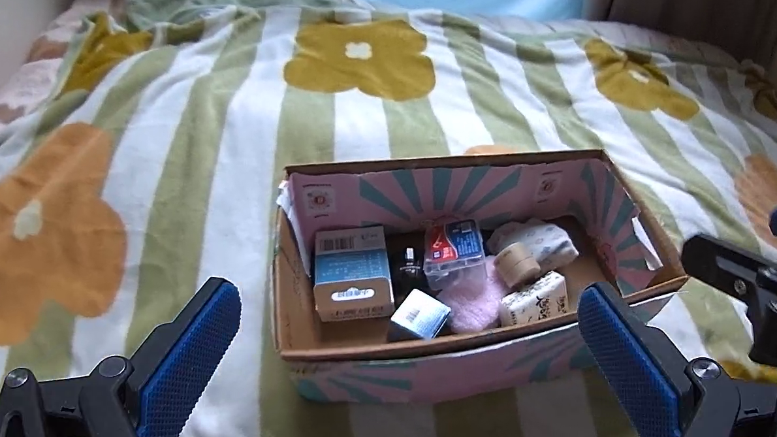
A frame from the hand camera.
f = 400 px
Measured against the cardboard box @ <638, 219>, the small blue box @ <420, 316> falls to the left in the image.
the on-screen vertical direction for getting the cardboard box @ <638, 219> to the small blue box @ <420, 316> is down
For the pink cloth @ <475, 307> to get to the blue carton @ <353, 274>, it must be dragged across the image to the left.
